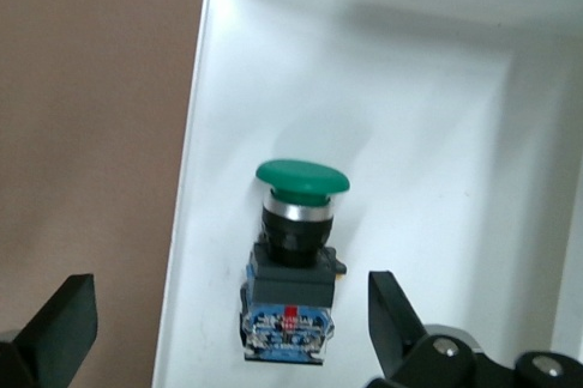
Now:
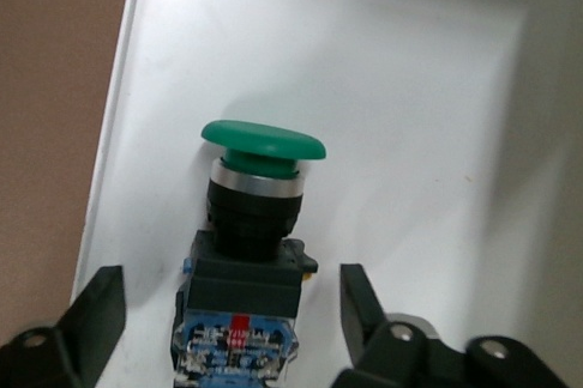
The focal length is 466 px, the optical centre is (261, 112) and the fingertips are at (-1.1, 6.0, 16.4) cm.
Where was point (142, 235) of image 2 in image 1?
[212, 247]
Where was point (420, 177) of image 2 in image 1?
[426, 194]
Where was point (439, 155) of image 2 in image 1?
[441, 176]
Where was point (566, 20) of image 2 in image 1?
[547, 62]
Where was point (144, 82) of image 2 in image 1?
[209, 134]
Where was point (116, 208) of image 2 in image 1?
[193, 228]
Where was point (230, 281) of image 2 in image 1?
[282, 282]
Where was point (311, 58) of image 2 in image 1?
[335, 106]
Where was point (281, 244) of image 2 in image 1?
[318, 253]
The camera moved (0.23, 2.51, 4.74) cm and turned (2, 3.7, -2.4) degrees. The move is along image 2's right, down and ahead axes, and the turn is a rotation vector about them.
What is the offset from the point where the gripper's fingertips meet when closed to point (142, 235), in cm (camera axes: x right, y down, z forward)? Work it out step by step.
Match in image 1: (212, 247)
Lens distortion: small
Without the rotation = (212, 247) rotated by (-2, -3.7, 2.4) degrees = (175, 263)
Parallax in x = 175 − 142 = 33 px
Pixels from centre = 175 − 261 = -86 px
Depth = (focal length × move right − pixels from centre × move ahead) / parallax = (466 × 0.23 − (-86) × 4.74) / 33 = (107.18 − (-407.64)) / 33 = 514.82 / 33 = 15.6 cm
Right of the camera = (x − centre x) × depth / focal length = (142 − 261) × 15.6 / 466 = -4.0 cm
Down from the camera = (y − centre y) × depth / focal length = (235 − 112) × 15.6 / 466 = 4.1 cm
Offset = (right, down, depth) − fingertips = (-4.0, 4.1, 15.6) − (-1.1, 6.0, 16.4) = (-2.9, -1.9, -0.8) cm
Between the fingers? no
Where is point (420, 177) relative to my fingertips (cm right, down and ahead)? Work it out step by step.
Match in image 1: (426, 194)
Lens distortion: small
Without the rotation = (426, 194) rotated by (-2, -3.7, 2.4) degrees = (390, 215)
Parallax in y = 215 − 177 = 38 px
Pixels from centre = 215 − 112 = 103 px
Depth = (focal length × move down − pixels from centre × move ahead) / parallax = (466 × 2.51 − 103 × 4.74) / 38 = (1169.66 − 488.22) / 38 = 681.44 / 38 = 17.9 cm
Right of the camera = (x − centre x) × depth / focal length = (420 − 261) × 17.9 / 466 = 6.1 cm
Down from the camera = (y − centre y) × depth / focal length = (177 − 112) × 17.9 / 466 = 2.5 cm
Offset = (right, down, depth) − fingertips = (6.1, 2.5, 17.9) − (-1.1, 6.0, 16.4) = (7.2, -3.5, 1.5) cm
Between the fingers? no
